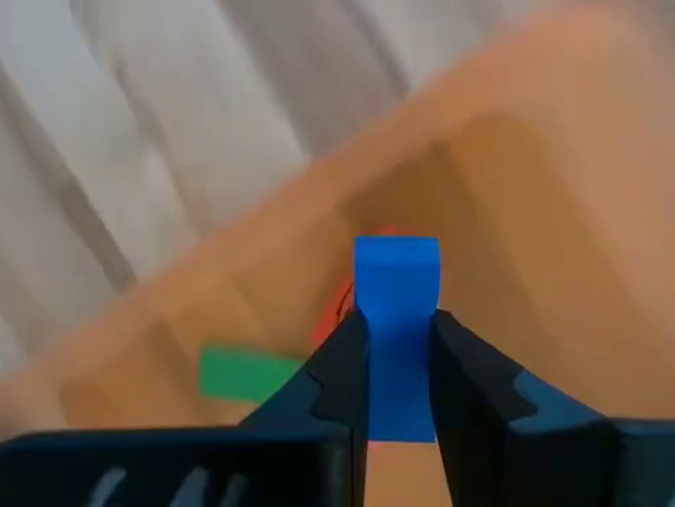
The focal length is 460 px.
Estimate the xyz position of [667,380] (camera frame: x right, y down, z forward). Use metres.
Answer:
(0.122, 0.047, 0.162)

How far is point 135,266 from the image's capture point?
0.192m

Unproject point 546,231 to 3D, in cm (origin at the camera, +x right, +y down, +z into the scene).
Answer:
(7.5, -0.8, 16.1)

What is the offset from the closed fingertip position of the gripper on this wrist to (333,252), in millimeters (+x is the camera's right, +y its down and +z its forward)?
(-17, -19, 68)

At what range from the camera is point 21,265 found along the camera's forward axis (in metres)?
0.201

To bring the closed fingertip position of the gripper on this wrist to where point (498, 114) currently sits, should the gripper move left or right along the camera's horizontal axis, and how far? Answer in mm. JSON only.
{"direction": "right", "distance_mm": 41}

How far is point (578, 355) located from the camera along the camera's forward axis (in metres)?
0.166

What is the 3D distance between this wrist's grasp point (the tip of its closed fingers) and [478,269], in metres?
0.071

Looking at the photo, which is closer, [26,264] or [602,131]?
[602,131]

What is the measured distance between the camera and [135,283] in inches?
7.60

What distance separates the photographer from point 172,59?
6.88 inches

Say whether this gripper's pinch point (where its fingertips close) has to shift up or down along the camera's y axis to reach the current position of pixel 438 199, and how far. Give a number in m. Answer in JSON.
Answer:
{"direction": "up", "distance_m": 0.038}

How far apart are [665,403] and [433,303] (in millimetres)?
131

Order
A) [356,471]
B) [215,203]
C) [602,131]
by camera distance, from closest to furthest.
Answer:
[356,471], [602,131], [215,203]

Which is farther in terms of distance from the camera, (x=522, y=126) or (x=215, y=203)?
(x=215, y=203)

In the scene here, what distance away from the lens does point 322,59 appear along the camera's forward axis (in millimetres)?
165

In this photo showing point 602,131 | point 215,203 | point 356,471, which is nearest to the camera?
point 356,471

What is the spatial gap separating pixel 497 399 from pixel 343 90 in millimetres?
130

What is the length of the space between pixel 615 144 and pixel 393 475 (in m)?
0.150

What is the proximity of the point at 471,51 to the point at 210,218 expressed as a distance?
115mm

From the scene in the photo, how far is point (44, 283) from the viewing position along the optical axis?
7.89 inches

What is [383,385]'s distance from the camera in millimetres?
97

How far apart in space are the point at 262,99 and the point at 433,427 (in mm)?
129

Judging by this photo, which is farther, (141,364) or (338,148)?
(141,364)

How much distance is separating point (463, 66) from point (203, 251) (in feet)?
0.394

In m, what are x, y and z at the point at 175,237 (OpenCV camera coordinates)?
(-0.065, -0.007, 0.186)

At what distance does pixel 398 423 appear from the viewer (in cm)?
9.9
